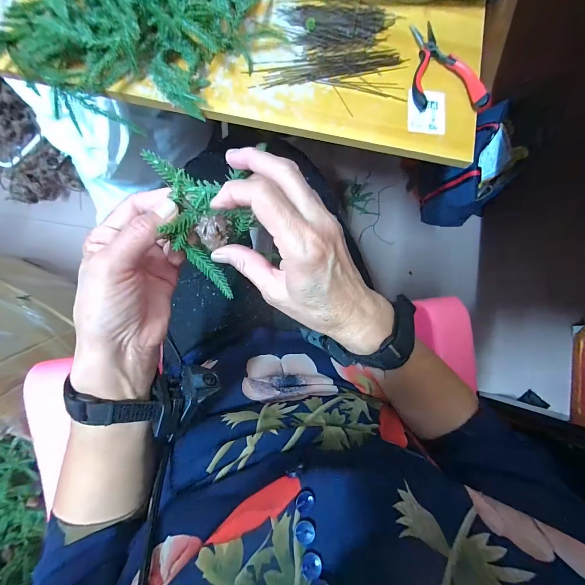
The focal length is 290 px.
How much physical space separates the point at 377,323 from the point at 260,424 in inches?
5.21

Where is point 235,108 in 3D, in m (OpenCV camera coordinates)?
(-0.070, -0.229, 0.360)

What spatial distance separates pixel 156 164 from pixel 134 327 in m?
0.605

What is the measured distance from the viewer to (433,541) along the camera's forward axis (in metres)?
0.169

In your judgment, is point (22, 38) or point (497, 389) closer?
point (22, 38)

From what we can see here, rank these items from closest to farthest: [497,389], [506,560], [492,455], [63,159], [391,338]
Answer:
[506,560], [391,338], [492,455], [63,159], [497,389]

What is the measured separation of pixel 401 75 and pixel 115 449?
51.9cm

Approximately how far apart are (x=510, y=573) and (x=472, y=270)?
0.939 meters

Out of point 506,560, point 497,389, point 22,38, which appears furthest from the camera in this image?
point 497,389

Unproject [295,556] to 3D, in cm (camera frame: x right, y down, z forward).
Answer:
(0.2, 15.5, 16.9)

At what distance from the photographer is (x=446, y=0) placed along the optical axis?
0.400 meters

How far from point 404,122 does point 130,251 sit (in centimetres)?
36.6

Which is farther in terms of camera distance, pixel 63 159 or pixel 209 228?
pixel 63 159

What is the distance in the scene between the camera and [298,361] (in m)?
0.317

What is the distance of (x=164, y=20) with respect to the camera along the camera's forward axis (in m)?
0.322

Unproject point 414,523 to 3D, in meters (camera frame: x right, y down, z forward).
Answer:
(0.074, 0.139, 0.174)

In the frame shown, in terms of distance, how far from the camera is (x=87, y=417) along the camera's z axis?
207 mm

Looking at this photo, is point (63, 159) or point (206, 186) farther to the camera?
point (63, 159)

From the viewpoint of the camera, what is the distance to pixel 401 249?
0.884 m

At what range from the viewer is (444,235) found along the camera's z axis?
3.080 feet

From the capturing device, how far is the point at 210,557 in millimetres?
151

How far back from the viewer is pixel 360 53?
1.238 ft

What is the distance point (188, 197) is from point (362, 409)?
0.232m
